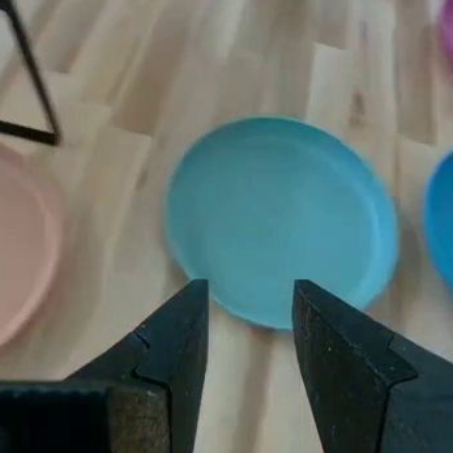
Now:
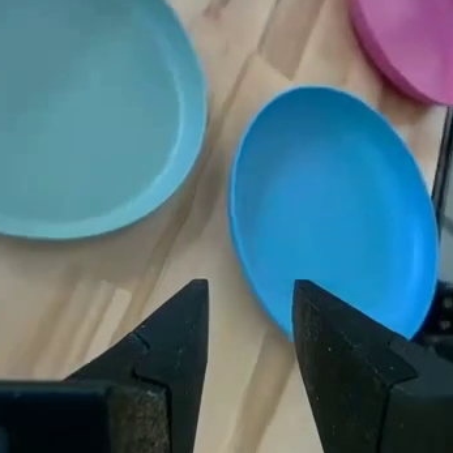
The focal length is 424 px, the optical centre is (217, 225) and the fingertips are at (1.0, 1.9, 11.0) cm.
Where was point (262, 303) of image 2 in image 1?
out of view
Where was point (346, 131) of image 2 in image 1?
out of view
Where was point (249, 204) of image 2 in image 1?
[450, 254]
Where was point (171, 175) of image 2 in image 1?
[383, 255]
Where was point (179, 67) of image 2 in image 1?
[354, 174]
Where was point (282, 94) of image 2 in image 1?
[443, 163]
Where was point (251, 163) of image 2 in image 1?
[441, 222]
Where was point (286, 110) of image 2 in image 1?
[452, 172]
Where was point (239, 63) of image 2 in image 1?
[390, 150]
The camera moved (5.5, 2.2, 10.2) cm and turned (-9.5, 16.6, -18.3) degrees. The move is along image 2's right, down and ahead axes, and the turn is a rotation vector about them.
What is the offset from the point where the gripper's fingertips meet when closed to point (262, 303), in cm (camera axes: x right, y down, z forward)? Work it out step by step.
In image 1: out of view, so can't triangulate
Depth by eye ≈ 25.4 cm
Right of the camera = (x - centre x) · depth / focal length = (262 - 217) · 25.4 / 424 = 2.7 cm
Down from the camera = (y - centre y) · depth / focal length = (303 - 225) · 25.4 / 424 = 4.7 cm
Offset = (right, down, depth) - fingertips = (2.7, 4.7, 25.4) - (1.0, 1.9, 11.0) = (1.7, 2.8, 14.4) cm
Between the fingers? no
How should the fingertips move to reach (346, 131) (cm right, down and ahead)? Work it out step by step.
In image 1: out of view, so can't triangulate
Depth by eye ≈ 34.1 cm
Right of the camera = (x - centre x) · depth / focal length = (346 - 217) · 34.1 / 424 = 10.4 cm
Down from the camera = (y - centre y) · depth / focal length = (131 - 225) · 34.1 / 424 = -7.6 cm
Offset = (right, down, depth) - fingertips = (10.4, -7.6, 34.1) - (1.0, 1.9, 11.0) = (9.4, -9.5, 23.1) cm
Between the fingers? no
